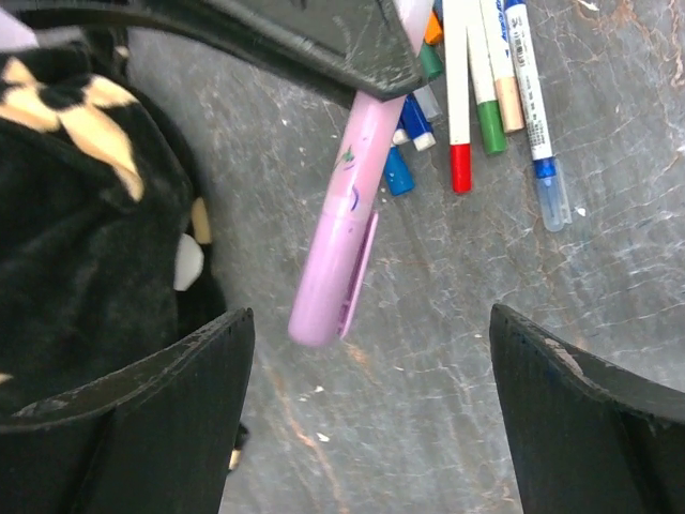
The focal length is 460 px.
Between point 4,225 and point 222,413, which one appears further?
point 4,225

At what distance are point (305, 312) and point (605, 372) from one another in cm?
7.8

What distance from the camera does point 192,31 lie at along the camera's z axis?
5.85 inches

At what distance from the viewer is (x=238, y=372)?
133mm

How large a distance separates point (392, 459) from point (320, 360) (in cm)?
10.0

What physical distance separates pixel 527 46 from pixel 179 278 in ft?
0.97

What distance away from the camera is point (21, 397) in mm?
301

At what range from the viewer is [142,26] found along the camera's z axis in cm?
15.6

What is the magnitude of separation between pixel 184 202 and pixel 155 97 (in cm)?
14.6

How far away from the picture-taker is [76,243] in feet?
1.04

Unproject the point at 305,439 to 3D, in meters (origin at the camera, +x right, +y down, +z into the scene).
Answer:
(-0.033, 0.167, 0.426)

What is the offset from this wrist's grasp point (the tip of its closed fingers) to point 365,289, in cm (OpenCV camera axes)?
(0.9, 0.6, 20.7)

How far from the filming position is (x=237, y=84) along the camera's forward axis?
38.5 cm

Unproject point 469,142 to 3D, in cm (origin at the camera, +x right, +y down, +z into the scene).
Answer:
(8.1, -7.2, 28.9)

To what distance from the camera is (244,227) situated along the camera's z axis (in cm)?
41.3

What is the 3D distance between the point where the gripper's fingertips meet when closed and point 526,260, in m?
0.17

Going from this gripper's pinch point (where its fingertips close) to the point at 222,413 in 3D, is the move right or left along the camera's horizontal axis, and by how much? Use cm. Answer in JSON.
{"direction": "left", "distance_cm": 3.9}

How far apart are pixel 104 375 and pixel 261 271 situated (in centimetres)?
14.3

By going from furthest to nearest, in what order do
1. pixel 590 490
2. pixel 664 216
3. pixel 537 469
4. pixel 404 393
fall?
pixel 404 393 → pixel 664 216 → pixel 537 469 → pixel 590 490

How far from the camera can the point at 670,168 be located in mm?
233

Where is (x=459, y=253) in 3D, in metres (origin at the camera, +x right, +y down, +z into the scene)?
(0.079, -0.003, 0.308)

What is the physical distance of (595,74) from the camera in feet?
0.80

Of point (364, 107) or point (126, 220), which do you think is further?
point (126, 220)

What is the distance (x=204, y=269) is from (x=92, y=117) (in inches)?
5.86

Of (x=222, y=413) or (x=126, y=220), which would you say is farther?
(x=126, y=220)

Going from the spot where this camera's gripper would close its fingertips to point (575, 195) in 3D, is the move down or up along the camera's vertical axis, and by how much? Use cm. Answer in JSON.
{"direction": "up", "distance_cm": 5.5}

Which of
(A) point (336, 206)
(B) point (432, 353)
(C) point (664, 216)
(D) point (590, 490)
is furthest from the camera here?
(B) point (432, 353)
